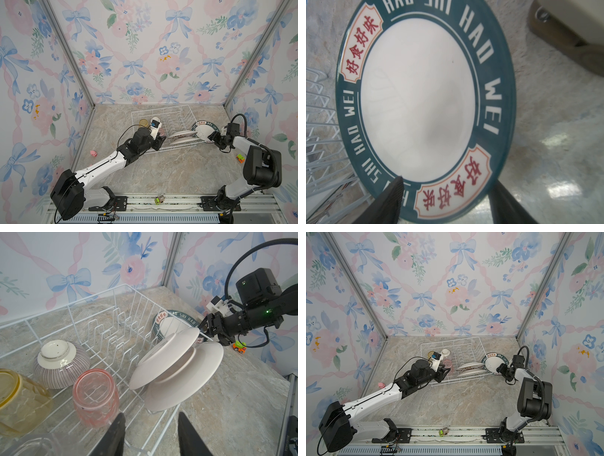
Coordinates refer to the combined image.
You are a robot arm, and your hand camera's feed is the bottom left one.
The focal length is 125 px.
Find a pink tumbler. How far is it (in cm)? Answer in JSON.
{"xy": [95, 396], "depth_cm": 19.5}
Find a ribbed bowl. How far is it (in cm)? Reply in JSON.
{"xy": [60, 364], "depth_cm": 25.3}
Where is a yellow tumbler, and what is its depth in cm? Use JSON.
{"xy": [4, 398], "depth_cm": 16.9}
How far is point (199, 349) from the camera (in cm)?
23.6
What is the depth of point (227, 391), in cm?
38.9
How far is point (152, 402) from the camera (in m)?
0.23
